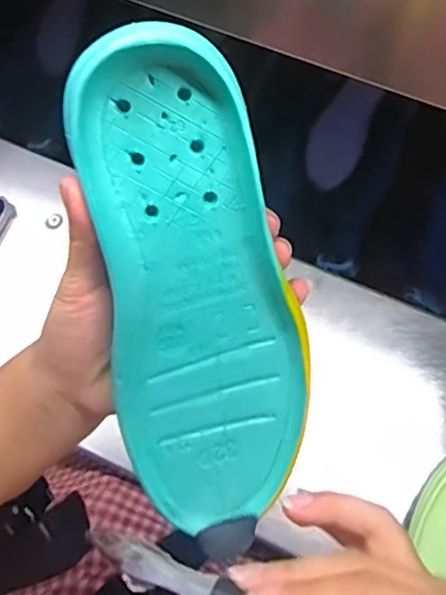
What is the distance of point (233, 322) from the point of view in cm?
28.2

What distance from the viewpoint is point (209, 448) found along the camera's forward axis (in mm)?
304

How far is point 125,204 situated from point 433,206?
1.716 ft

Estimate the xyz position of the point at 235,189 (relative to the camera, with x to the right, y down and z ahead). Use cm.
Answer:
(0.6, -4.7, 25.3)

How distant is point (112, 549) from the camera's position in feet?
0.879

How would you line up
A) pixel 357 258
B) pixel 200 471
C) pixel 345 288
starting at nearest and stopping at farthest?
1. pixel 200 471
2. pixel 345 288
3. pixel 357 258

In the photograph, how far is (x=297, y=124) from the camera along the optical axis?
678mm

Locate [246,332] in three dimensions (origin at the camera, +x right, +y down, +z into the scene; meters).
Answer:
(0.011, 0.014, 0.285)

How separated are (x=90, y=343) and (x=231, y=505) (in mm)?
103

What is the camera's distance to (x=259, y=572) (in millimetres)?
259

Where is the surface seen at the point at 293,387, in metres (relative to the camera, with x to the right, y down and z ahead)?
(0.034, 0.039, 0.294)

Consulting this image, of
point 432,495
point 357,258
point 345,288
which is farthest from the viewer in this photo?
point 357,258

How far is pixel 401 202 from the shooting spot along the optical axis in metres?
0.679

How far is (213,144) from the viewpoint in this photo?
24.5 cm

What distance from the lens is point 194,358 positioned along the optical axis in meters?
0.287

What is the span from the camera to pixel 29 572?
0.369 meters

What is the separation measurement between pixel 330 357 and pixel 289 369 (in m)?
0.296

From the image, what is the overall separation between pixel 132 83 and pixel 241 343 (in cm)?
12.8

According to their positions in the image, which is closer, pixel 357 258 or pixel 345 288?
pixel 345 288

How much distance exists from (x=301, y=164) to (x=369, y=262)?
136 mm

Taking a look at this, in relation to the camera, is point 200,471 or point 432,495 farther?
point 432,495

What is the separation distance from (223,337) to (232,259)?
40 mm
